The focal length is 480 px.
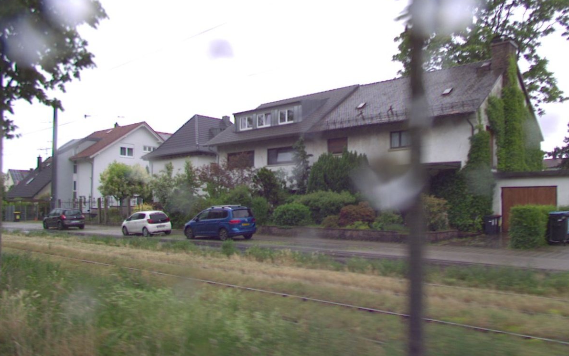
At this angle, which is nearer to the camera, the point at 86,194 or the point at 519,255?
the point at 519,255

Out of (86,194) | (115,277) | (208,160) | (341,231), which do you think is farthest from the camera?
(86,194)

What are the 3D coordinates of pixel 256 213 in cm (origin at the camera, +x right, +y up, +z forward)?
(-162, -202, 2767)

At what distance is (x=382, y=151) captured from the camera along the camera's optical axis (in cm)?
2787

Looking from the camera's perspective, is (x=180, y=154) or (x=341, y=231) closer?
(x=341, y=231)

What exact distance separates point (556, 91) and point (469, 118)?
24583 millimetres

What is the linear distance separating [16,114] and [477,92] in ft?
77.2

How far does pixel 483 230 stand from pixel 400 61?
76.9 feet

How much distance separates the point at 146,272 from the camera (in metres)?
12.5

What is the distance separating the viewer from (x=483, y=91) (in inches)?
992

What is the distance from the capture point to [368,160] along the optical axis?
1119 inches

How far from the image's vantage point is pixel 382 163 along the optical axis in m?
27.8

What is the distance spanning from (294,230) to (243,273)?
13887 mm

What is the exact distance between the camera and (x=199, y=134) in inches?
1892

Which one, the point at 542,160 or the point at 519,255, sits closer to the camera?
the point at 519,255

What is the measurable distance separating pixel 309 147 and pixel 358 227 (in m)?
9.86

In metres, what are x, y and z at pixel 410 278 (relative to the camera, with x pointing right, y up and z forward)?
(2.92, -2.25, 10.81)

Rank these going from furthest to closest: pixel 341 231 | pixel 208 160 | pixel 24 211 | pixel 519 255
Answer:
pixel 24 211 → pixel 208 160 → pixel 341 231 → pixel 519 255

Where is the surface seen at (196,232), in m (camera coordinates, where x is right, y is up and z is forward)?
(-4.56, -2.78, 25.05)

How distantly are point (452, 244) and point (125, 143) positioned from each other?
44049 mm

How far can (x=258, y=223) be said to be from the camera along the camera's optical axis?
90.4 ft

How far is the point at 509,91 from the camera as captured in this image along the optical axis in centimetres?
2665

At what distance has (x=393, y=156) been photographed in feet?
89.4
